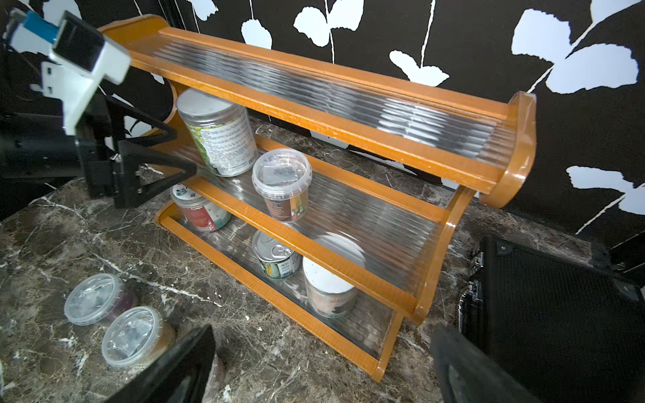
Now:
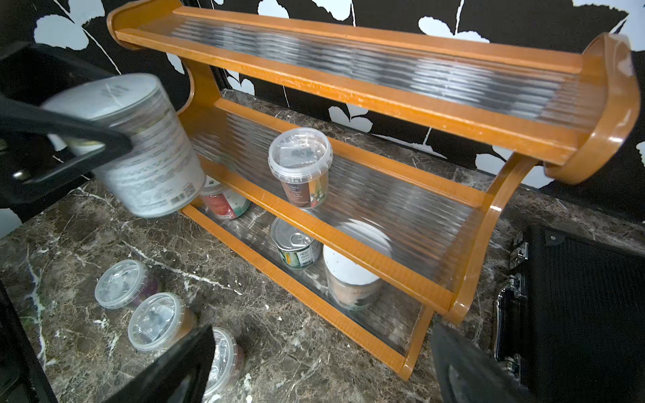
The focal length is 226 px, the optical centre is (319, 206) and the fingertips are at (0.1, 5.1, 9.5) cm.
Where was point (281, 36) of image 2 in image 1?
[264, 66]
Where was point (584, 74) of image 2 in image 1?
[508, 120]
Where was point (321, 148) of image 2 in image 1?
[302, 167]
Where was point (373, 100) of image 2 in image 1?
[346, 134]
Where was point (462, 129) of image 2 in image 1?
[415, 163]
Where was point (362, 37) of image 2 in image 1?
[338, 74]
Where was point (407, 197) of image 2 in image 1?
[380, 212]
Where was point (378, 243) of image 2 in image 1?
[353, 254]
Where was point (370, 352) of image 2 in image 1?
[347, 357]
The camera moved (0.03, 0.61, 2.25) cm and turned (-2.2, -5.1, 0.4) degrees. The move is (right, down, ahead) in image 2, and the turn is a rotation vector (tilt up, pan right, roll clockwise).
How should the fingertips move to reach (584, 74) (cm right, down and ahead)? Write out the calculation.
Same point in image 1: (508, 120)
Lens distortion: small
Corrected for the turn = (508, 120) rotated by (2.2, 5.1, -0.4) degrees = (548, 100)
Parallax in x = 548 - 584 = -36 px
Pixels from centre = 548 - 319 = 229 px
Depth = (focal length * move right - pixels from centre * move ahead) / parallax = (226 * 0.03 - 229 * 2.25) / (-36) = (6.78 - 515.25) / (-36) = -508.47 / (-36) = 14.1 cm
Right of the camera ≈ 16.6 cm
Down from the camera ≈ -7.8 cm
Offset = (right, down, depth) - fingertips = (16.6, -7.8, 14.1) - (0.1, 5.1, 9.5) = (16.5, -12.9, 4.6) cm
Between the fingers? no
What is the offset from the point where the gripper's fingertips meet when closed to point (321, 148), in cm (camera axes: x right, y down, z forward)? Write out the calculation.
Same point in image 1: (302, 167)
Lens distortion: small, but non-square pixels can throw off triangulation
Estimated depth ≈ 24.2 cm
Right of the camera ≈ 0.3 cm
Down from the camera ≈ -5.8 cm
Offset = (right, down, depth) - fingertips = (0.3, -5.8, 24.2) - (0.1, 5.1, 9.5) = (0.2, -10.9, 14.7) cm
Between the fingers? no
